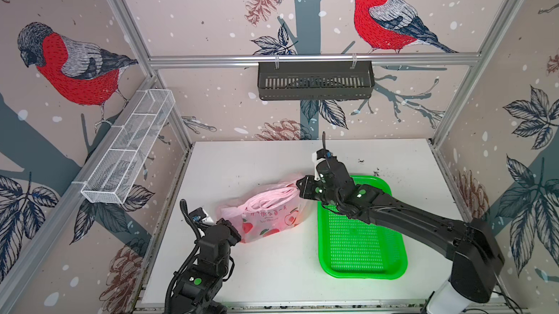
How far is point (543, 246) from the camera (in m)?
0.71
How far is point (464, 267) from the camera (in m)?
0.45
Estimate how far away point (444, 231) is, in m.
0.48
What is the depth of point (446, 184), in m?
1.10
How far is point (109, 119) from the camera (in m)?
0.80
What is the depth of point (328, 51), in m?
0.98
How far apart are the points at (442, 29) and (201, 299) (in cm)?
109.7
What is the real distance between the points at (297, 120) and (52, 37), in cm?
83.8
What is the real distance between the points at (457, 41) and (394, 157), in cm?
50.8
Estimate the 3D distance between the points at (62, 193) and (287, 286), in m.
0.65
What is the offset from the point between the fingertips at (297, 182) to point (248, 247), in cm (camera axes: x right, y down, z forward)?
-17.0, 22.9, 7.9
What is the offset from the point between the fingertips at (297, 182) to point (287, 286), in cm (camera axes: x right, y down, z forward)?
-3.2, 32.9, 0.4
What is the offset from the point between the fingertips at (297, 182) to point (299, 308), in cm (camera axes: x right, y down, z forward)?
0.6, 38.9, -1.8
